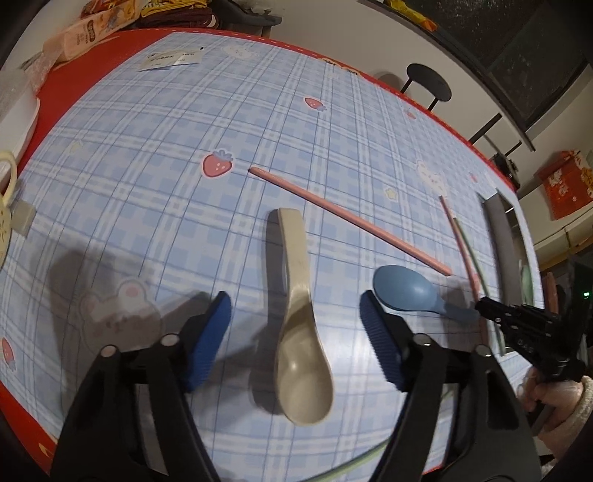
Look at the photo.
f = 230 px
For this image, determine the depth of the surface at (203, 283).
around 135 mm
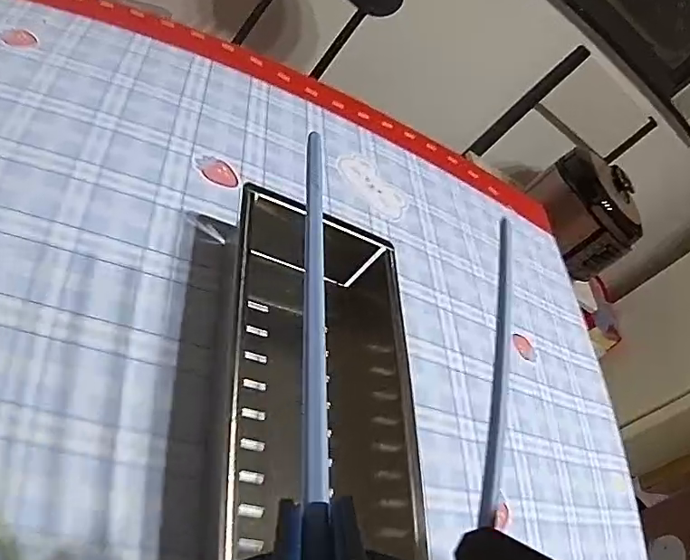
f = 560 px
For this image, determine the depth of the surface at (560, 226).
around 1227 mm
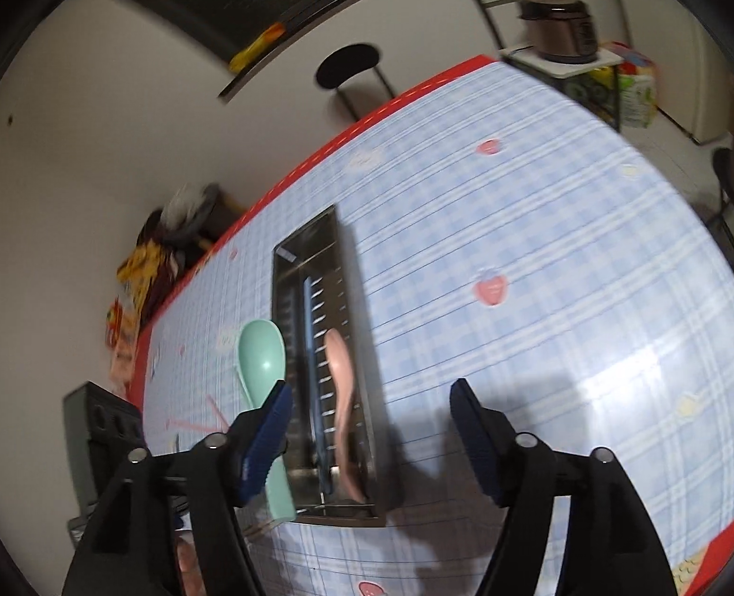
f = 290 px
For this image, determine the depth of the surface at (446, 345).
around 209 mm
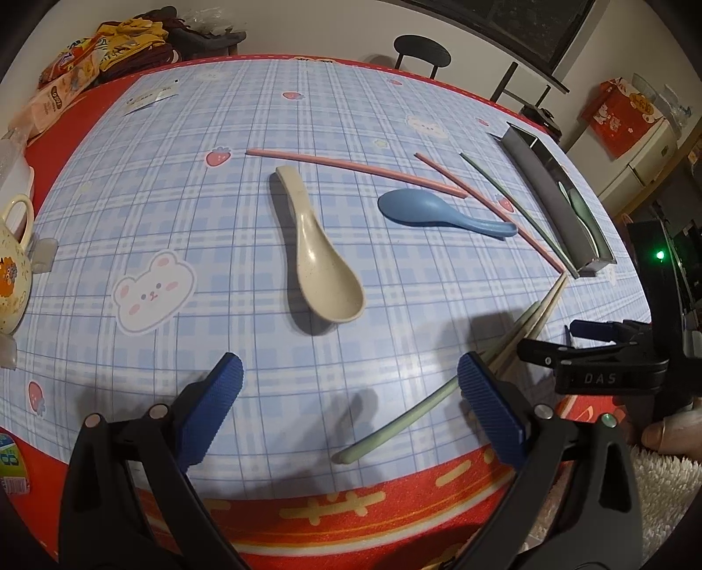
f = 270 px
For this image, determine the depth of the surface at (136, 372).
around 122 mm
